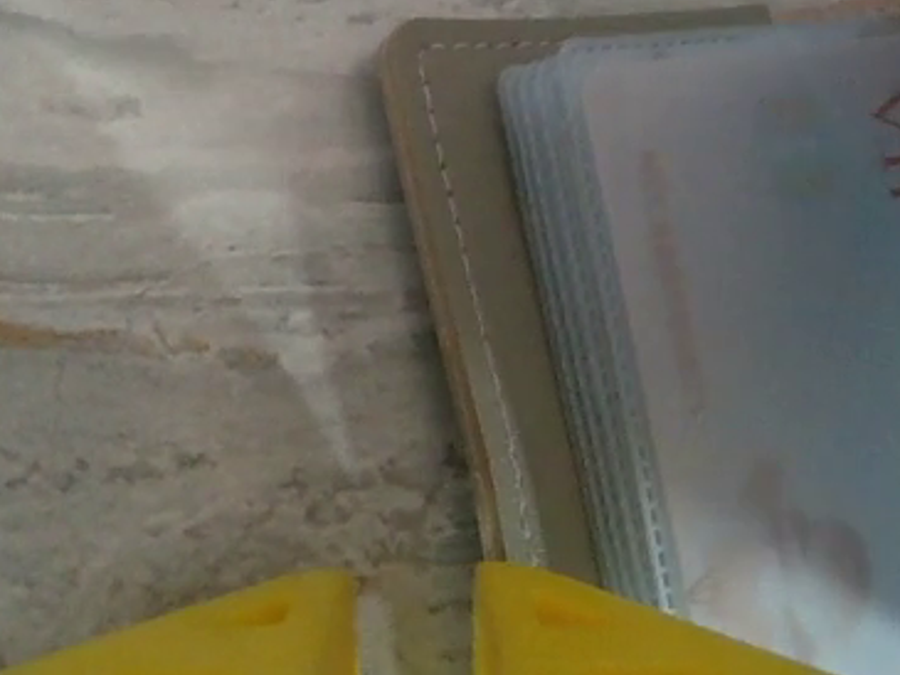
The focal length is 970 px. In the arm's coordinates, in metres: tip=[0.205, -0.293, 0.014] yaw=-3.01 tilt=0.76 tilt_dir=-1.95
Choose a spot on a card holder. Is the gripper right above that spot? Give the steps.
Card holder: at (462, 250)
Where the gripper would land: (391, 610)
Error right in the image ≈ 0.006 m
Error up in the image ≈ 0.037 m
Image right, in the arm's axes = (cos(yaw), sin(yaw)) = (cos(-3.01), sin(-3.01)) = (-0.991, -0.131)
Image up, in the arm's axes = (-sin(yaw), cos(yaw)) = (0.131, -0.991)
Move = error right * image right + error up * image up = 0.006 * (-0.991, -0.131) + 0.037 * (0.131, -0.991) = (-0.001, -0.037) m
Goal = tip + move = (0.205, -0.293) + (-0.001, -0.037) = (0.204, -0.330) m
Length of the move = sqrt((-0.001)^2 + (-0.037)^2) = 0.037 m
Lined up (within 0.02 m)? 0.037 >= 0.02, so no
